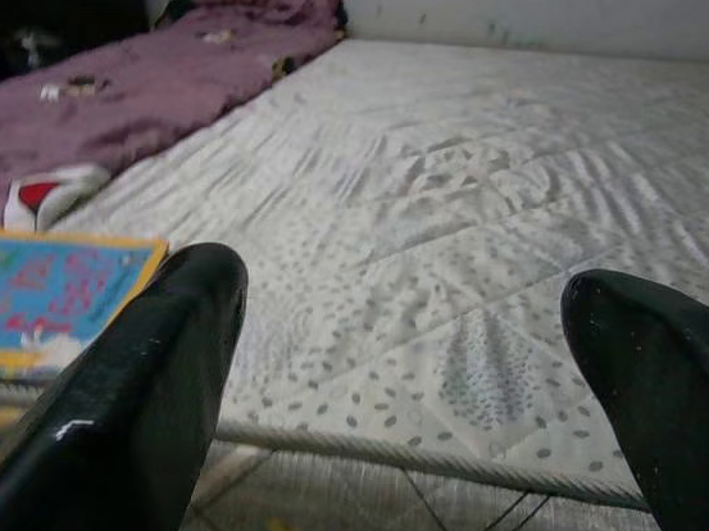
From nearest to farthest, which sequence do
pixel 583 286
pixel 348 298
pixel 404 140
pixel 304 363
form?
pixel 583 286 < pixel 304 363 < pixel 348 298 < pixel 404 140

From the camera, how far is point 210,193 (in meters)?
0.571

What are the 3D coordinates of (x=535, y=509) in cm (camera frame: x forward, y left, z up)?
(26.6, -9.3, -12.5)

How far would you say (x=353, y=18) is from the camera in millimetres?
1415

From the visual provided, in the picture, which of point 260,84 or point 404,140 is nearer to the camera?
point 404,140

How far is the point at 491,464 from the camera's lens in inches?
11.02

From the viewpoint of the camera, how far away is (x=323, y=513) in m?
0.284

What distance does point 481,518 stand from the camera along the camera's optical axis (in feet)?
0.882

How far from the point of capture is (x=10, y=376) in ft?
1.068

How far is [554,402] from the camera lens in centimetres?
31.5

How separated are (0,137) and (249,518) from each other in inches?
23.59

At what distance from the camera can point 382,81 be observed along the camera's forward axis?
1009mm

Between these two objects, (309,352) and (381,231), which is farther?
(381,231)

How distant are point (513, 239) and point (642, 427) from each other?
0.425 metres

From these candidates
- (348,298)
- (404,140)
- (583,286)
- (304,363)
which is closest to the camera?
(583,286)

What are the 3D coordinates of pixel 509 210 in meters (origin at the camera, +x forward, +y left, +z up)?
(0.535, -0.162, 0.057)

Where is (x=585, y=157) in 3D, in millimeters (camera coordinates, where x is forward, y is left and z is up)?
(672, -306, 143)

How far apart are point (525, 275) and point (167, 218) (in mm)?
344

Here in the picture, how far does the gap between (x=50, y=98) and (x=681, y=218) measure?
34.90 inches

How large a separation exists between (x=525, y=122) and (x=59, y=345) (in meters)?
0.701

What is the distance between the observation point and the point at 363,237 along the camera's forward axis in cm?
48.6

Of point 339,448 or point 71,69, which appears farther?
point 71,69

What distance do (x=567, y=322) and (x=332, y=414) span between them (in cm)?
22.7
